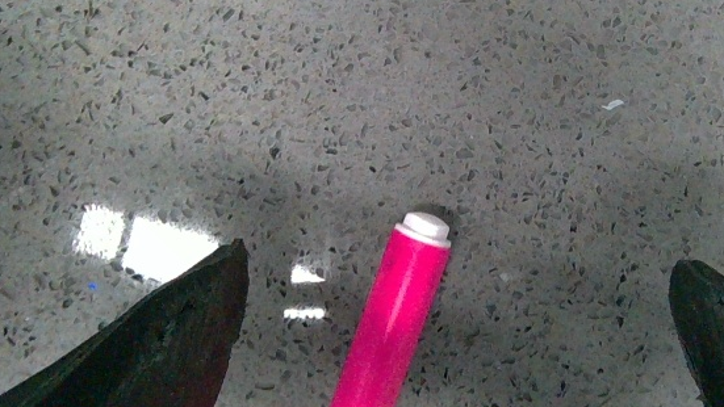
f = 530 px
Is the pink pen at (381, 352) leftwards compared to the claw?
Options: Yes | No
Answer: Yes
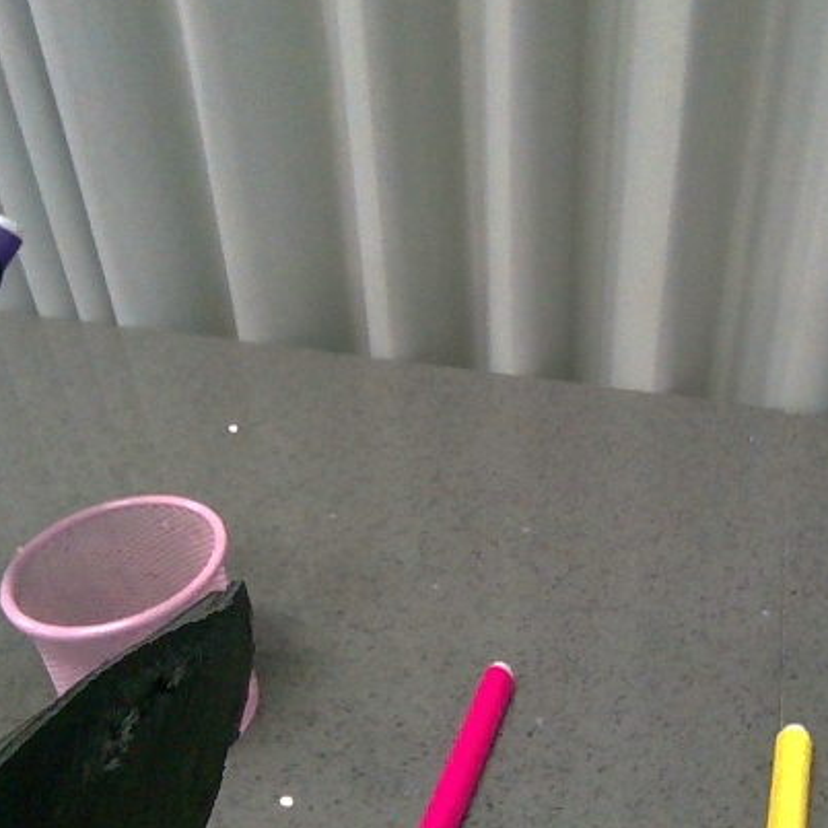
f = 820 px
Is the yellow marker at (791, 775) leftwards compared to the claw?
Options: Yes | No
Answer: No
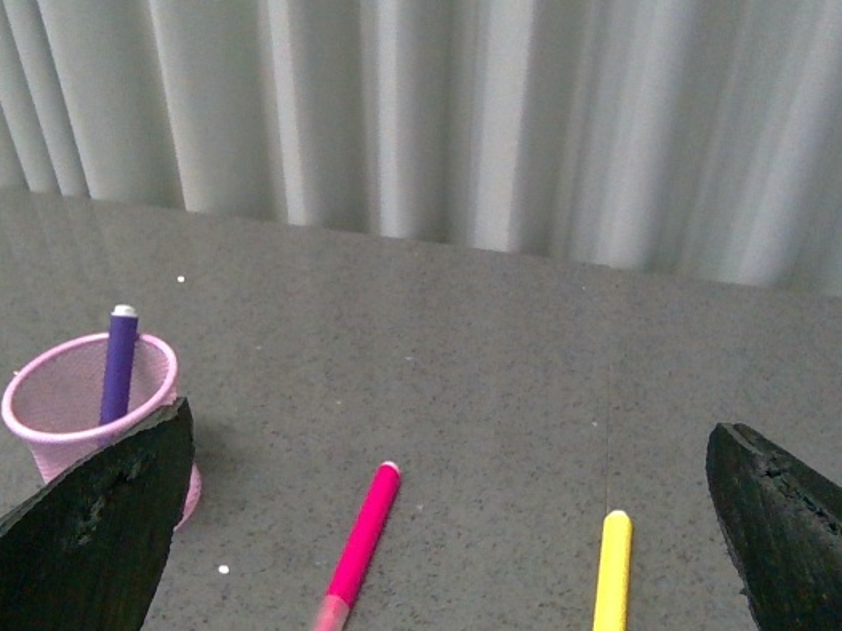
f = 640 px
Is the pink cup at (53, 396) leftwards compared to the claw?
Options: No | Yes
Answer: Yes
